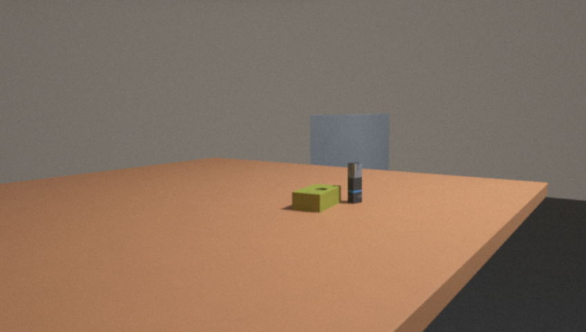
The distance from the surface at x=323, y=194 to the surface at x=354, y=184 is 7.9 centimetres.
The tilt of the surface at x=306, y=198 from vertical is 0°.
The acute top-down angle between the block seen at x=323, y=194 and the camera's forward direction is 29°.
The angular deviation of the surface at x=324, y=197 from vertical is 1°.
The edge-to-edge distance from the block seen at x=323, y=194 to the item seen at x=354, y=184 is 1.2 centimetres.
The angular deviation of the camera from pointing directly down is 83°.
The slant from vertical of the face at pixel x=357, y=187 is 0°.
